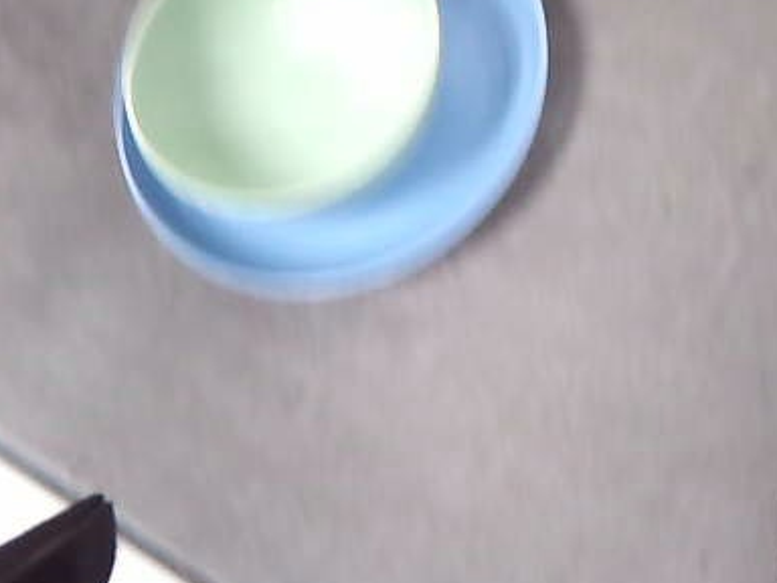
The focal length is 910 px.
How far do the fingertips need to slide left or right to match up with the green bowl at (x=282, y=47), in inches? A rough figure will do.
Left 3 inches.

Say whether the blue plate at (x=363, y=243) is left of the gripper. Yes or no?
Yes.

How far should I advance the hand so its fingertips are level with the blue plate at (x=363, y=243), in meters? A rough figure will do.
~0.28 meters.

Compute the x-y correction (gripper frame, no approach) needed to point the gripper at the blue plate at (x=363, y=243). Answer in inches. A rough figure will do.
Left 1 inch; down 2 inches.

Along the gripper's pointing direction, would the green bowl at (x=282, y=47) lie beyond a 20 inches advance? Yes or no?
No.

